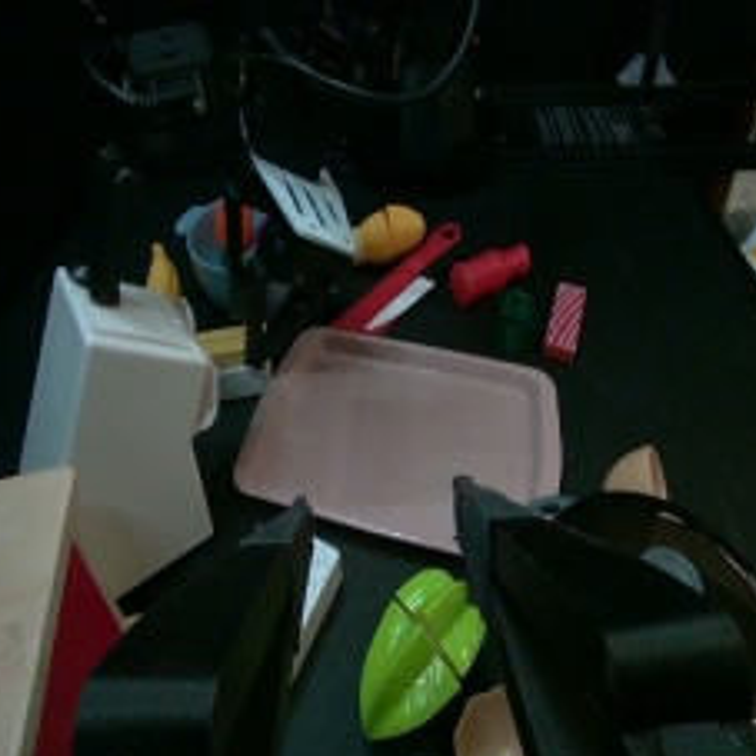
In camera coordinates, the pink tray has a depth of 43.6 cm.
Lengthwise, the pink tray comes in at around 25.0 cm.
The pink tray has a width of 15.6 cm.
